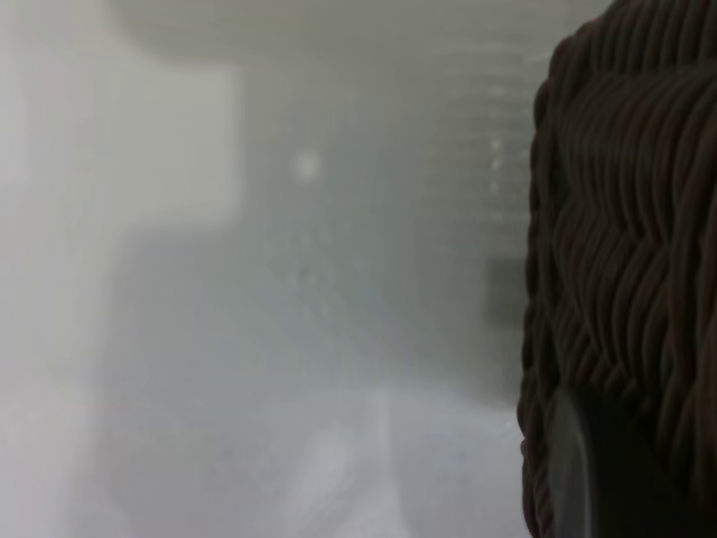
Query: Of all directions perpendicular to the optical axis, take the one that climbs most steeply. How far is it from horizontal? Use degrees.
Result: Approx. 15°.
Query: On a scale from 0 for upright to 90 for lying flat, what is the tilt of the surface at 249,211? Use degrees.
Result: Approx. 90°.
